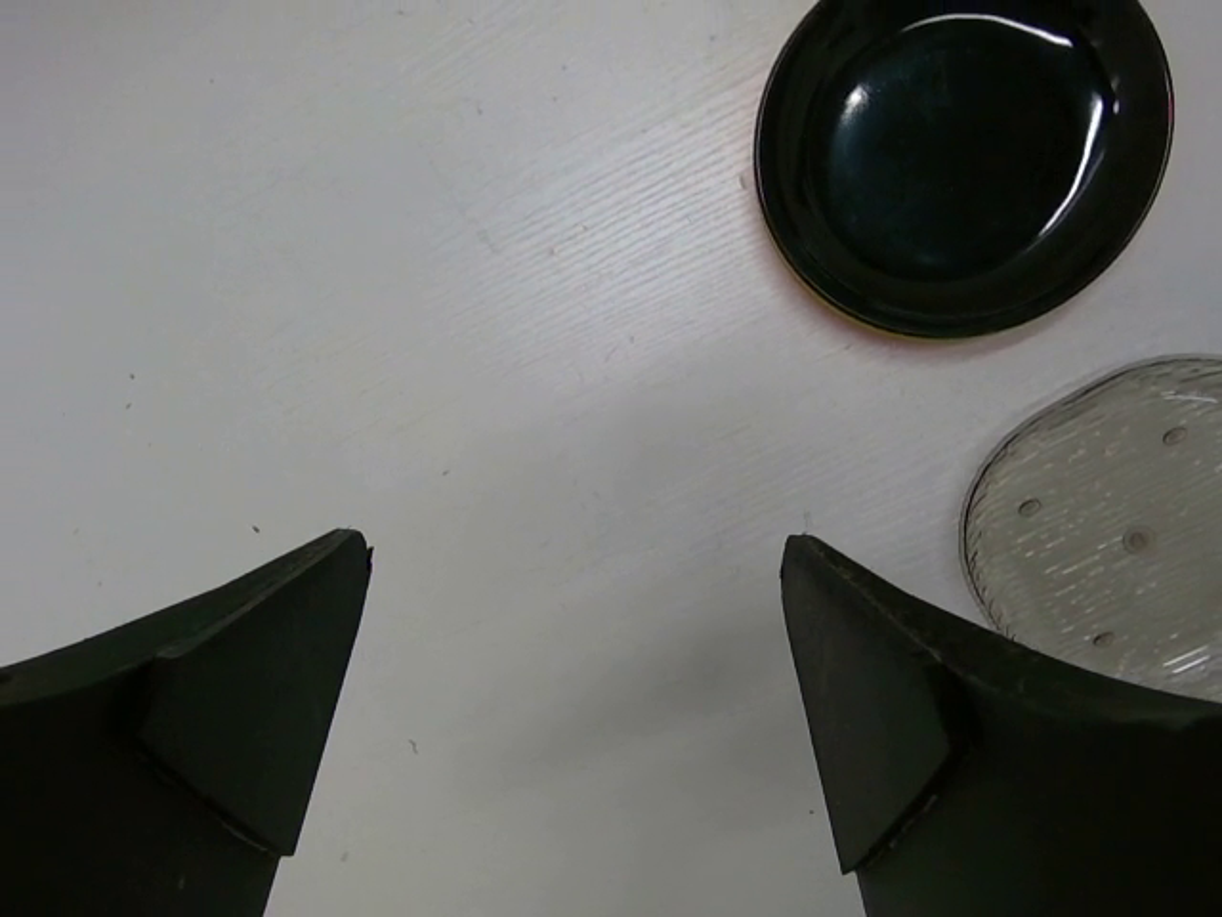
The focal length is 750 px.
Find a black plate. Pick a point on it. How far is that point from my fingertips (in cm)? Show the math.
Where the fingertips would meet: pixel (569, 550), depth ≈ 14.9 cm
Black plate: pixel (961, 153), depth ≈ 29.7 cm
Forward = object depth - fingertip depth = 29.7 - 14.9 = 14.8 cm
Right of the fingertips ≈ 15.1 cm
Down from the fingertips ≈ -14.1 cm
Distance = √(forward² + right² + down²) = √(14.8² + 15.1² + (-14.1)²) = 25.4 cm
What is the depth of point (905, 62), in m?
0.296
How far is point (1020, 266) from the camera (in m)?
0.291
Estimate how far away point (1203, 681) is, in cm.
31.5
